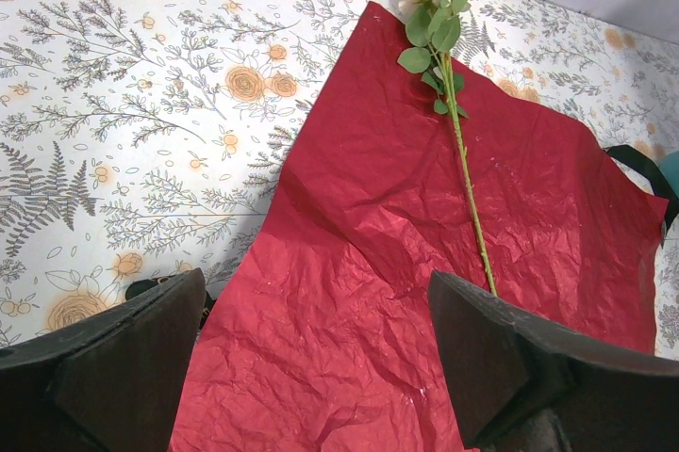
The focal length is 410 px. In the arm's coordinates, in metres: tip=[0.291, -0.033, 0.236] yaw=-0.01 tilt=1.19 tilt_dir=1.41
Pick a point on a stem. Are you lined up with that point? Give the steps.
Stem: pixel (445, 58)
Going straight down, the gripper lands at: (235, 319)
Offset right in the image ≈ 0.229 m
Offset up in the image ≈ 0.311 m
Image right, in the arm's axes = (cos(yaw), sin(yaw)) = (cos(-0.01), sin(-0.01)) = (1.000, -0.010)
Image up, in the arm's axes = (-sin(yaw), cos(yaw)) = (0.010, 1.000)
Move = offset right × image right + offset up × image up = 0.229 × (1.000, -0.010) + 0.311 × (0.010, 1.000) = (0.232, 0.309) m
New position = tip + move = (0.291, -0.033) + (0.232, 0.309) = (0.523, 0.276) m
Distance to move = √(0.232² + 0.309²) = 0.386 m
Lined up (within 0.02 m)? 0.386 ≥ 0.02, so no
